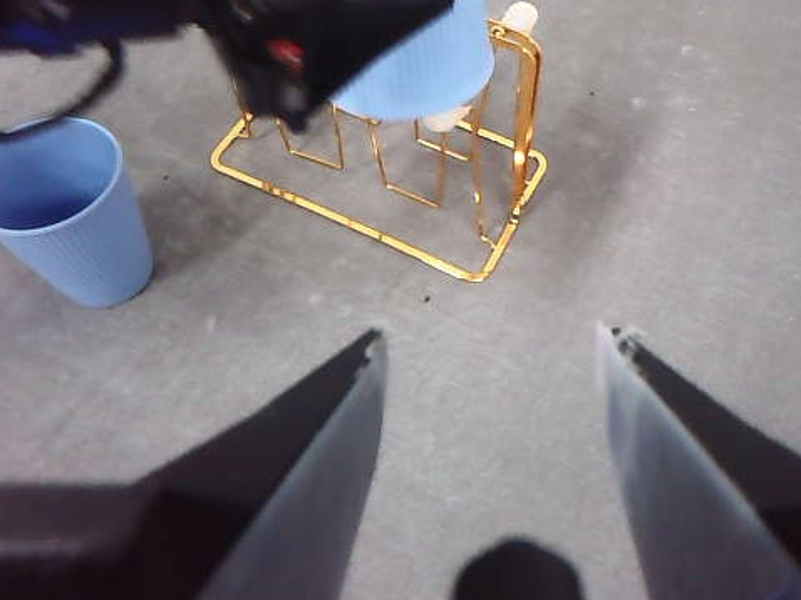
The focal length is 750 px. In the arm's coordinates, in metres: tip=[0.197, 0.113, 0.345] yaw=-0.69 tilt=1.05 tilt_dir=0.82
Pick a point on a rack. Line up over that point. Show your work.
Rack: pixel (527, 111)
Going straight down, the gripper lands: below the picture
Gap right in the picture: about 0.033 m
Gap up in the picture: about 0.262 m
Picture right, in the arm's axes = (cos(yaw), sin(yaw)) = (cos(-0.69), sin(-0.69)) = (0.771, -0.637)
Picture up, in the arm's axes = (-sin(yaw), cos(yaw)) = (0.637, 0.771)
Move = gap right * picture right + gap up * picture up = 0.033 * (0.771, -0.637) + 0.262 * (0.637, 0.771) = (0.192, 0.181) m
Target = tip + move = (0.197, 0.113) + (0.192, 0.181) = (0.389, 0.294) m
Distance to move = sqrt(0.192^2 + 0.181^2) = 0.264 m
Lined up before moving (within 0.02 m)? 0.264 >= 0.02, so no
